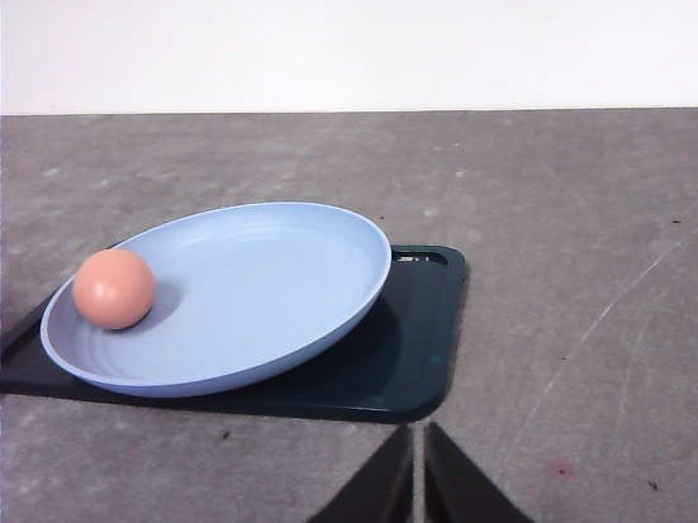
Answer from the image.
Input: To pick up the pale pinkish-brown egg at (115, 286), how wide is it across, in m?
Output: About 0.046 metres.
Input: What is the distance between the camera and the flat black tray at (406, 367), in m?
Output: About 0.304 metres.
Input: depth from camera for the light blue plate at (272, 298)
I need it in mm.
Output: About 358 millimetres.
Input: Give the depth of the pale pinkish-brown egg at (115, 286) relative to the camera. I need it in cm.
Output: About 32.0 centimetres.
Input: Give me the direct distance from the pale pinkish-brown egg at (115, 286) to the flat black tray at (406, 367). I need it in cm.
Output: About 16.8 centimetres.
